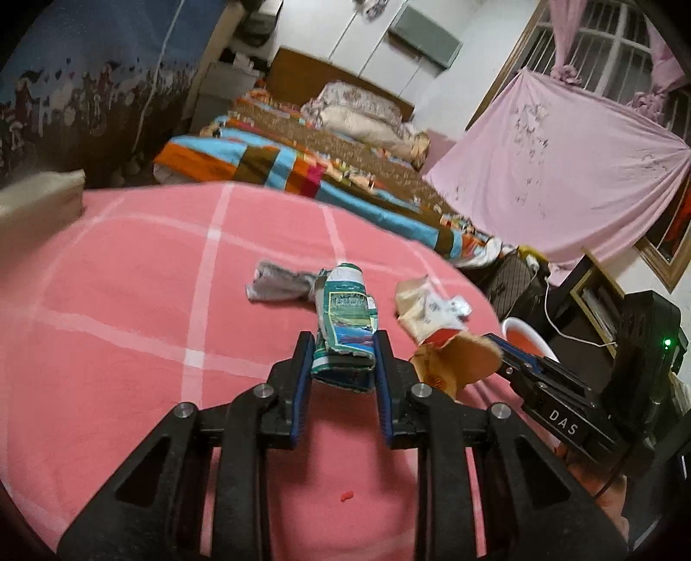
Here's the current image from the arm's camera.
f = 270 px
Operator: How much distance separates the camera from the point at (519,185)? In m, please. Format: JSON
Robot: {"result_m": 1.201}
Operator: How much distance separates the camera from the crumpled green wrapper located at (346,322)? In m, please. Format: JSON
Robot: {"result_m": 0.116}
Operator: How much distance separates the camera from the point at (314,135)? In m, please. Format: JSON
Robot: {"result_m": 1.326}
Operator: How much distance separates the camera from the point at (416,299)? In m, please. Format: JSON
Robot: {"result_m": 0.200}
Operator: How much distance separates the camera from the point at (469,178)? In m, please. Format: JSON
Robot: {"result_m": 1.520}
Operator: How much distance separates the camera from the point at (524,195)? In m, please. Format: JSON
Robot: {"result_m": 1.166}
